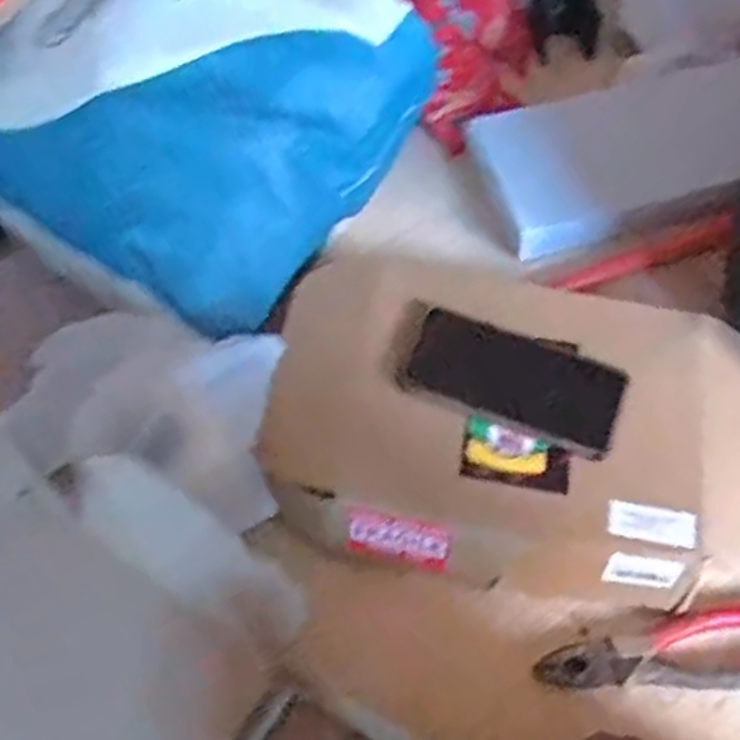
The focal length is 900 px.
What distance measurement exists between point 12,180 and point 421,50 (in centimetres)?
36.3

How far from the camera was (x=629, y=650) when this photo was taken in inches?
25.62

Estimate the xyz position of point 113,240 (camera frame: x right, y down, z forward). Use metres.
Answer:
(-0.196, -0.099, 0.687)

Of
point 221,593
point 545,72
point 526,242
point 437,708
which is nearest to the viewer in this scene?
point 221,593

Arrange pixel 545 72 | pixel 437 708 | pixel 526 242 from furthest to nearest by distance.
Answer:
1. pixel 545 72
2. pixel 526 242
3. pixel 437 708

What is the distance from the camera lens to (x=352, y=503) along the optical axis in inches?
25.97

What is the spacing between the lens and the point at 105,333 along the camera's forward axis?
26.11 inches

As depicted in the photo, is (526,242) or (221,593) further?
(526,242)

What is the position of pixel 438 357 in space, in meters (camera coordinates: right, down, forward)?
(0.052, -0.009, 0.678)

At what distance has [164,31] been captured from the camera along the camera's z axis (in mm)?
693

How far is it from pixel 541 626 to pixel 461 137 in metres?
0.490

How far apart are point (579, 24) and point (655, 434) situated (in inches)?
20.82

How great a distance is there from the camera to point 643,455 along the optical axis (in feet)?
2.175

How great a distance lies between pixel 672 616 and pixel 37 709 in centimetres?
44.7

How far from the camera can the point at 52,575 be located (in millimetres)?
587

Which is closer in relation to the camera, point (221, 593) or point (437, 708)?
point (221, 593)

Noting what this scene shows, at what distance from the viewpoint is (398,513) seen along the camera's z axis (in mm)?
658

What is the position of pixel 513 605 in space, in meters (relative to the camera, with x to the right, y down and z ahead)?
(0.105, 0.172, 0.657)

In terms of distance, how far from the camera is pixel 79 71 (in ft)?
2.279

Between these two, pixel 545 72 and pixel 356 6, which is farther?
pixel 545 72

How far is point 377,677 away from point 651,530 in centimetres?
22.6

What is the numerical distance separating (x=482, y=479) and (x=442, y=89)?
0.432 metres

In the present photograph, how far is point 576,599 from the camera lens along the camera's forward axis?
0.656m
